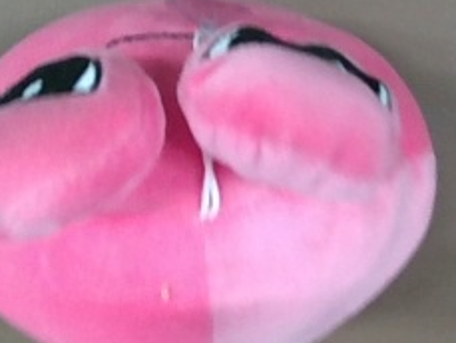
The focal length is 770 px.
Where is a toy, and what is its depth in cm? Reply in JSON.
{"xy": [178, 184], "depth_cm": 23.2}
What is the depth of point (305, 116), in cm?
18.3
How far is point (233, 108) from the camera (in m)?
0.181
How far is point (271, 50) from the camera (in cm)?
19.2
